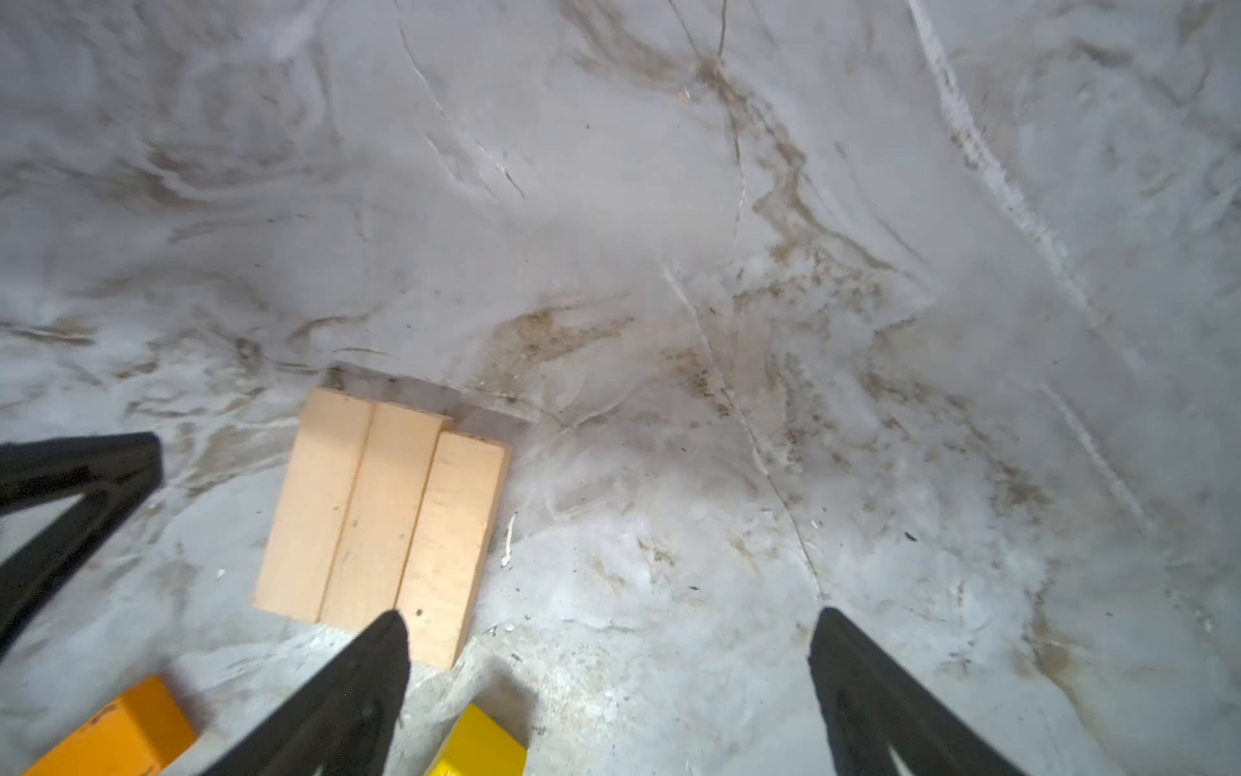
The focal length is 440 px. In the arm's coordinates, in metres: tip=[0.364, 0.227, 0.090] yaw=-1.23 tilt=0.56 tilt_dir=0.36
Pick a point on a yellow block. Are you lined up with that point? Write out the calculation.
Yellow block: at (480, 750)
Going straight down, the gripper lands at: (608, 545)
Offset right in the image ≈ -0.044 m
Offset up in the image ≈ -0.061 m
Image right, in the arm's axes = (cos(yaw), sin(yaw)) = (cos(-1.23), sin(-1.23)) = (0.334, -0.942)
Image up, in the arm's axes = (-sin(yaw), cos(yaw)) = (0.942, 0.334)
Move = offset right * image right + offset up * image up = -0.044 * (0.334, -0.942) + (-0.061) * (0.942, 0.334) = (-0.072, 0.021) m
New position = tip + move = (0.364, 0.227) + (-0.072, 0.021) = (0.292, 0.248) m
Distance to move = sqrt((-0.072)^2 + 0.021^2) = 0.075 m
Lined up (within 0.02 m)? 0.075 >= 0.02, so no
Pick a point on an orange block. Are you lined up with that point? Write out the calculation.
Orange block: at (136, 734)
Going straight down, the gripper lands at: (608, 545)
Offset right in the image ≈ -0.164 m
Offset up in the image ≈ -0.056 m
Image right, in the arm's axes = (cos(yaw), sin(yaw)) = (cos(-1.23), sin(-1.23)) = (0.334, -0.942)
Image up, in the arm's axes = (-sin(yaw), cos(yaw)) = (0.942, 0.334)
Move = offset right * image right + offset up * image up = -0.164 * (0.334, -0.942) + (-0.056) * (0.942, 0.334) = (-0.108, 0.136) m
New position = tip + move = (0.364, 0.227) + (-0.108, 0.136) = (0.256, 0.363) m
Distance to move = sqrt((-0.108)^2 + 0.136^2) = 0.174 m
Lined up (within 0.02 m)? 0.174 >= 0.02, so no
